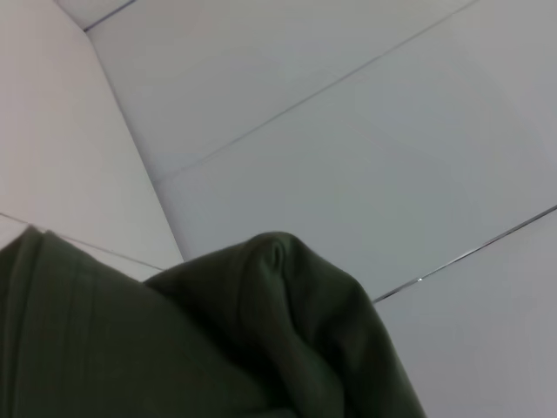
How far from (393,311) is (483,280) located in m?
0.14

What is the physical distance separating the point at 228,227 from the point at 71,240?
0.37 m

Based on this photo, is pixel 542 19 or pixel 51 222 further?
pixel 542 19

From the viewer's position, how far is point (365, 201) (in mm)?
872

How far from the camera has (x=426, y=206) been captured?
84.5cm

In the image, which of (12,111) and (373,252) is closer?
(12,111)

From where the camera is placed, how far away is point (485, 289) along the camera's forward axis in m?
0.80

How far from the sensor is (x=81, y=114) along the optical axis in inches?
32.37

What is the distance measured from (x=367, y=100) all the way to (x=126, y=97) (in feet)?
1.53

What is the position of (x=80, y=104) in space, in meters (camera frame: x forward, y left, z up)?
(0.845, 0.304, 0.171)

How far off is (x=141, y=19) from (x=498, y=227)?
2.532 feet

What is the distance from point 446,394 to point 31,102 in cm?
69.5

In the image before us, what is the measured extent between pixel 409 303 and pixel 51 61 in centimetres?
66.4

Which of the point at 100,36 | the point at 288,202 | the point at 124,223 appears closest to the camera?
the point at 124,223

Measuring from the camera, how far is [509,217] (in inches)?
31.89

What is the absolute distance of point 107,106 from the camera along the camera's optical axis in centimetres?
97.0

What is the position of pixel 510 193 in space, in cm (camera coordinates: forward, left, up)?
(81.8, -36.3, 2.8)

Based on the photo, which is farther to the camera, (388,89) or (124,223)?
(388,89)

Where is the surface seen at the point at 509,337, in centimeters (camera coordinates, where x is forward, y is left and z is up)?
(77.2, -34.1, -18.1)

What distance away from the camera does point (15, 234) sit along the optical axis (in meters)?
0.49

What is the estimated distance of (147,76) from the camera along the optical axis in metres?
1.04

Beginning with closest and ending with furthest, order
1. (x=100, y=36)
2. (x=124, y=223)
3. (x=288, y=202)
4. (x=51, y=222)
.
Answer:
(x=51, y=222), (x=124, y=223), (x=288, y=202), (x=100, y=36)

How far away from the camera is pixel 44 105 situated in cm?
71.2
